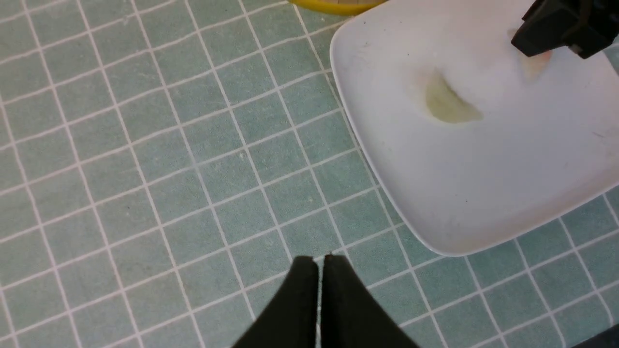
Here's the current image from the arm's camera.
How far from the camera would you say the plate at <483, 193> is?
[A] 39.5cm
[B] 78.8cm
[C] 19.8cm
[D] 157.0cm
A
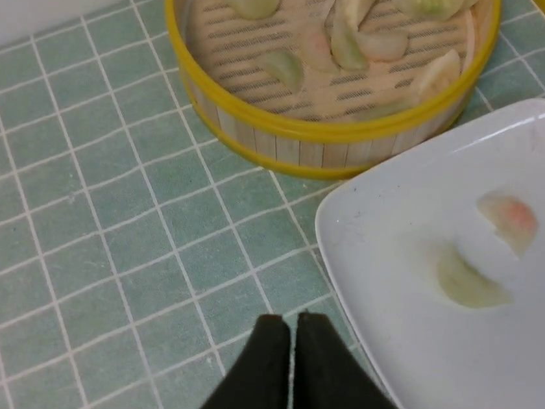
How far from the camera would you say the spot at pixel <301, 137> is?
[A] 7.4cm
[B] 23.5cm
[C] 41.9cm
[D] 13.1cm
C
